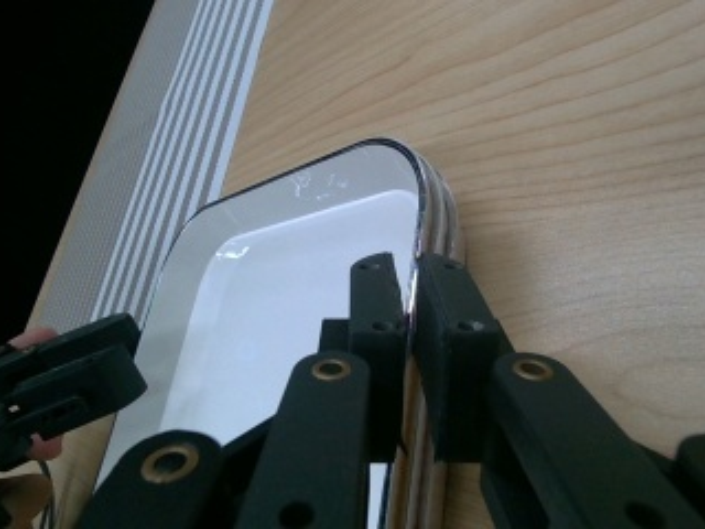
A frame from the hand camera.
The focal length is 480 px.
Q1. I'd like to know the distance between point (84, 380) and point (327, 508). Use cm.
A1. 16.4 centimeters

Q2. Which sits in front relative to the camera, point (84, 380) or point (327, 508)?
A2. point (327, 508)

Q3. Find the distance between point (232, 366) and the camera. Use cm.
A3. 19.1 centimeters

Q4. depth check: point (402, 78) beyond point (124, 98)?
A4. no

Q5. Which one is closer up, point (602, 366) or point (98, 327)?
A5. point (602, 366)

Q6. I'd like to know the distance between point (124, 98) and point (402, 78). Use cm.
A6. 46.2 centimeters

